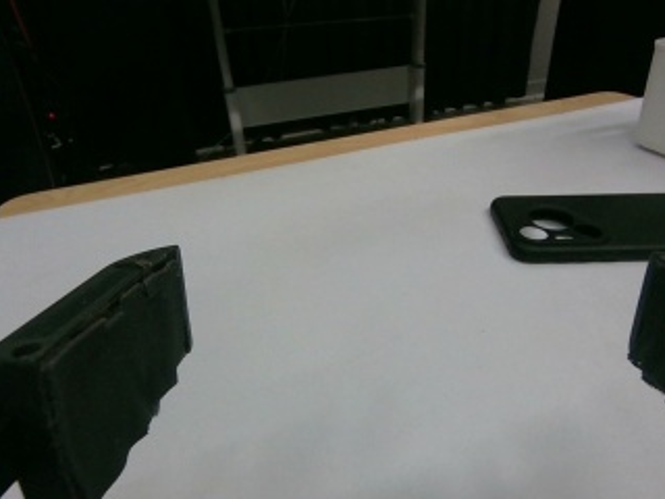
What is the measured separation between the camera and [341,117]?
7.296ft

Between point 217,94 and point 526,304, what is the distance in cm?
175.6

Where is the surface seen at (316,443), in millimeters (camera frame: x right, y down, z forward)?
(-6, 80, 187)

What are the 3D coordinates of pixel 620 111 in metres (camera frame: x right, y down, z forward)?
(0.349, -0.168, 0.518)

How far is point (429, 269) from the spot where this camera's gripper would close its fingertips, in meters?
0.174

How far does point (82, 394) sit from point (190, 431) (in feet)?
0.487

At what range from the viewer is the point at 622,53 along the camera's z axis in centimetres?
114.8

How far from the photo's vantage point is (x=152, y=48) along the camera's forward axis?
4.884ft

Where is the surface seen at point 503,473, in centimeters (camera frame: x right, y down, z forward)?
(6.6, 8.6, 16.8)

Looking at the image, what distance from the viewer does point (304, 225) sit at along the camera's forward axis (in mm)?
337

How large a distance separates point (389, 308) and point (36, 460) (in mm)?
205

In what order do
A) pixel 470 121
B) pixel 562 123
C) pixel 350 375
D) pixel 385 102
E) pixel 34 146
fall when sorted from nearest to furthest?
pixel 350 375, pixel 562 123, pixel 470 121, pixel 34 146, pixel 385 102

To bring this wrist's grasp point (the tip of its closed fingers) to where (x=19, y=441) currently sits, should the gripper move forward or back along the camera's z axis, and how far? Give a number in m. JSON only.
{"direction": "back", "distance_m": 0.052}

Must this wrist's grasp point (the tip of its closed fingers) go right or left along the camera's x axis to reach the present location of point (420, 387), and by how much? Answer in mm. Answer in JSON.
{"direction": "right", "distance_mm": 22}

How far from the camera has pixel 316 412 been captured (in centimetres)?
20.0

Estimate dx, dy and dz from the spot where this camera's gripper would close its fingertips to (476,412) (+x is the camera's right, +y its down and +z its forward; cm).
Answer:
(4.4, 6.3, 7.9)

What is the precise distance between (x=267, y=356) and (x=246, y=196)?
0.618 feet

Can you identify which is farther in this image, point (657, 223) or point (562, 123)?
point (562, 123)

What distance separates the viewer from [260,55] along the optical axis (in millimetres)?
1787

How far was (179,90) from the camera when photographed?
5.109 feet

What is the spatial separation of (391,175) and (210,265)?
0.599ft

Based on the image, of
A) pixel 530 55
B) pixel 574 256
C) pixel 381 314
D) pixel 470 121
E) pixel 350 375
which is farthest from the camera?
pixel 530 55

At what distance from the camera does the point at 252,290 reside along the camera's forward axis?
10.88 inches

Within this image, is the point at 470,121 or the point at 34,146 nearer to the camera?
the point at 470,121

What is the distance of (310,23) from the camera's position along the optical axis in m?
1.792

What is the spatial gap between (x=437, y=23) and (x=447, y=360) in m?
2.408

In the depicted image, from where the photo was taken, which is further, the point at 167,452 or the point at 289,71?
the point at 289,71
